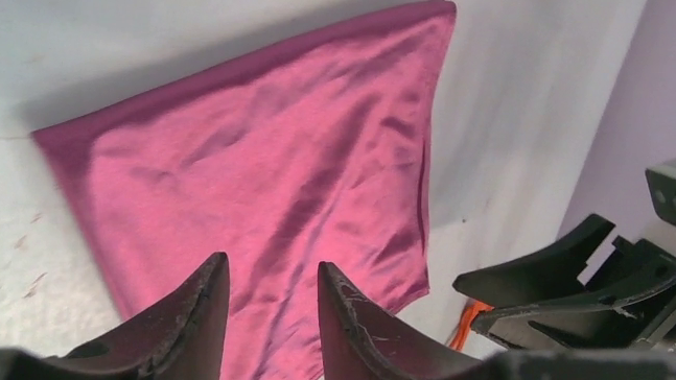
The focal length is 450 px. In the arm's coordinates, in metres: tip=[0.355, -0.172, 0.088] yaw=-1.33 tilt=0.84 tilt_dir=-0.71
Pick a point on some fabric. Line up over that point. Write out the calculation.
Fabric: at (257, 162)
Where the gripper would land: (156, 202)
Error right in the image ≈ 0.059 m
Error up in the image ≈ 0.006 m
Image right, in the arm's axes = (cos(yaw), sin(yaw)) = (cos(-1.33), sin(-1.33)) = (0.238, -0.971)
Image up, in the arm's axes = (-sin(yaw), cos(yaw)) = (0.971, 0.238)
Move = error right × image right + error up × image up = 0.059 × (0.238, -0.971) + 0.006 × (0.971, 0.238) = (0.020, -0.056) m
Goal = tip + move = (0.355, -0.172) + (0.020, -0.056) = (0.375, -0.228) m
Length of the move = √(0.020² + (-0.056)²) = 0.059 m
Lined up already (within 0.02 m)? 0.059 ≥ 0.02, so no
